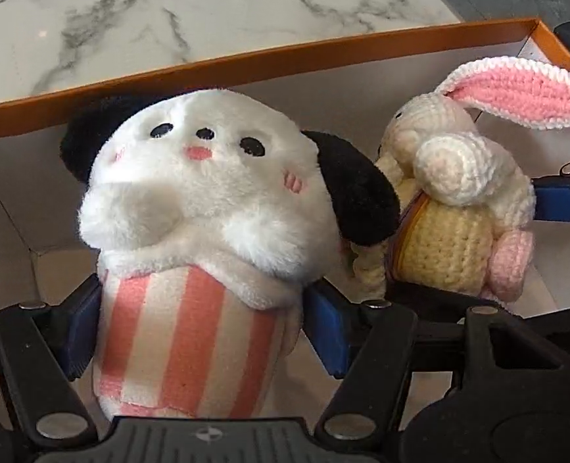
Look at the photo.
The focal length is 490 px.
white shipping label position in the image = Not in view.
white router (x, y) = Not in view.
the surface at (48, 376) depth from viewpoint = 7.3 centimetres.
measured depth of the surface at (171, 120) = 13.2 centimetres.
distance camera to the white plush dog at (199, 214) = 12.2 centimetres.
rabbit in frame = Yes.
